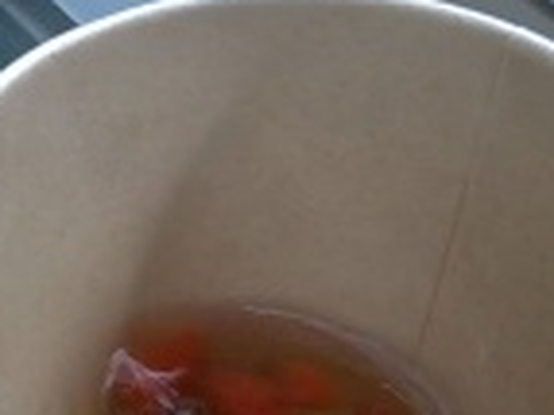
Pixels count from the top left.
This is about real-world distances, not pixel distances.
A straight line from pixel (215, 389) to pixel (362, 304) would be 2.7 cm long.
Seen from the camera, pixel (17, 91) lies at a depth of 8.5 cm.
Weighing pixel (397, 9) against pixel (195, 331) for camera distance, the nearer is pixel (397, 9).
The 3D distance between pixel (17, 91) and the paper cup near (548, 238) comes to 6.1 cm.
